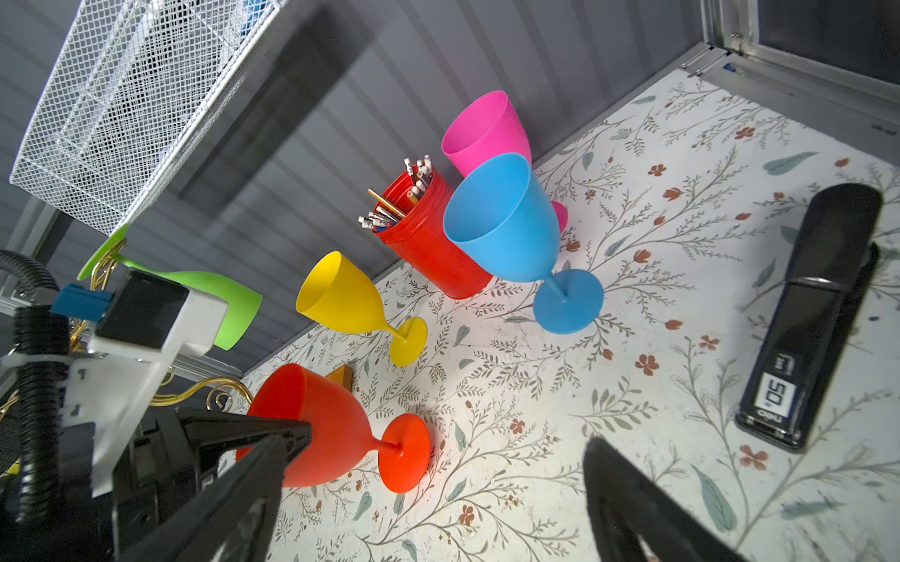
In the photo, does the red pencil cup at <417, 239> appear to the left of the hand?
Answer:
yes
Is the fingertip distance to the black stapler at <776, 418> shorter than 40 cm?
Answer:
yes
How far should I advance the hand so its fingertips are level with the red pencil cup at <417, 239> in cm? Number only.
Answer:
28.7
